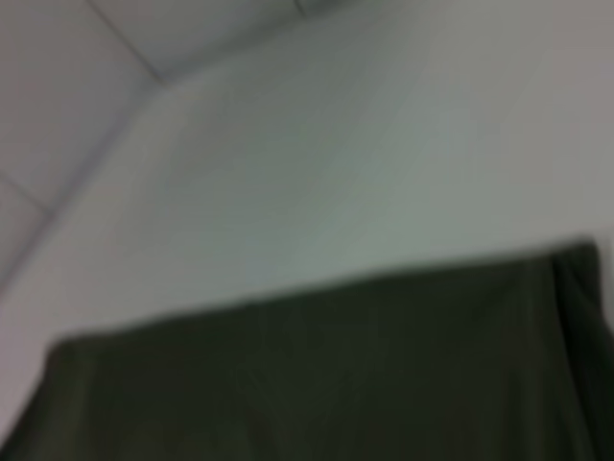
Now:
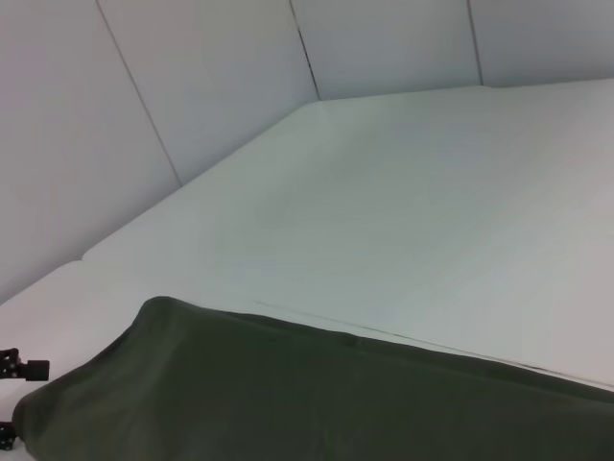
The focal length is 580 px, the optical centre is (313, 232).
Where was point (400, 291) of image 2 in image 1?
[293, 260]
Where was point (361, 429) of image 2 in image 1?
[292, 407]
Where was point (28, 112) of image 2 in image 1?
out of view
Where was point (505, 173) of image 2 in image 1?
[352, 107]
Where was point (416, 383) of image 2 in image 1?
[328, 342]
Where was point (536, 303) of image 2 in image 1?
[408, 222]
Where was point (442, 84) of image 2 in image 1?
[275, 39]
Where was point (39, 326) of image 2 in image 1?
out of view
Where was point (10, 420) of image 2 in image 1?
out of view
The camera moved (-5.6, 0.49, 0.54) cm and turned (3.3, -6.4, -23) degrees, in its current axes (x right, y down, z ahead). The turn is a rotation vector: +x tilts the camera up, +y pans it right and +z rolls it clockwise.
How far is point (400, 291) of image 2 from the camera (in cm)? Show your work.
In image 1: (293, 260)
Lens distortion: small
Without the rotation = (293, 260) rotated by (-3.3, 6.4, 23) degrees = (340, 296)
Disparity in x = 340 - 400 = -60 px
Pixels from centre = 340 - 313 = 27 px
Depth = (focal length * move right - pixels from centre * move ahead) / disparity = (580 * (-5.6) - 27 * 0.54) / (-60) = (-3248 - 14.58) / (-60) = -3262.58 / (-60) = 54.4 cm
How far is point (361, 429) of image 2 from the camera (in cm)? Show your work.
In image 1: (292, 407)
Lens distortion: small
Without the rotation = (292, 407) rotated by (-3.3, 6.4, 23) degrees = (281, 433)
Disparity in x = 281 - 361 = -80 px
Pixels from centre = 281 - 313 = -32 px
Depth = (focal length * move right - pixels from centre * move ahead) / disparity = (580 * (-5.6) - (-32) * 0.54) / (-80) = (-3248 - (-17.28)) / (-80) = -3230.72 / (-80) = 40.4 cm
